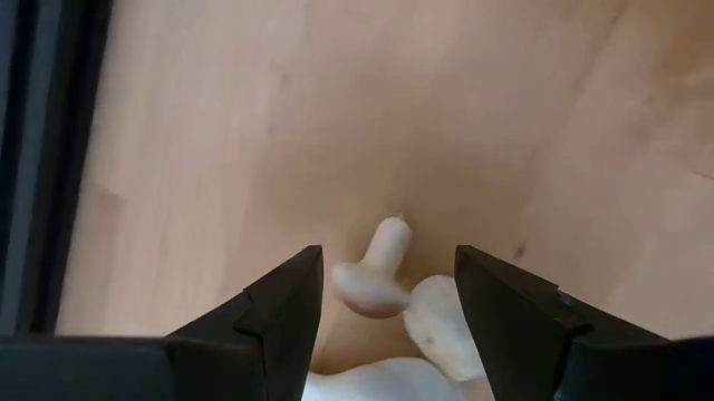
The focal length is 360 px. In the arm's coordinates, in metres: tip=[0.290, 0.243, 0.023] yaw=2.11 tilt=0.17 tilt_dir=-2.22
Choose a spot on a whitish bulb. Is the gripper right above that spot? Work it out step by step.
Whitish bulb: at (441, 328)
Going straight down, the gripper lands at: (392, 250)
Gap right in the picture ≈ 0.016 m
Gap up in the picture ≈ -0.024 m
Picture right, in the arm's axes = (cos(yaw), sin(yaw)) = (cos(2.11), sin(2.11)) = (-0.513, 0.858)
Picture up, in the arm's axes = (-sin(yaw), cos(yaw)) = (-0.858, -0.513)
Move = gap right × picture right + gap up × picture up = 0.016 × (-0.513, 0.858) + (-0.024) × (-0.858, -0.513) = (0.012, 0.026) m
New position = tip + move = (0.290, 0.243) + (0.012, 0.026) = (0.302, 0.269) m
Length of the move = √(0.012² + 0.026²) = 0.029 m
Lined up (within 0.02 m)? 0.029 ≥ 0.02, so no
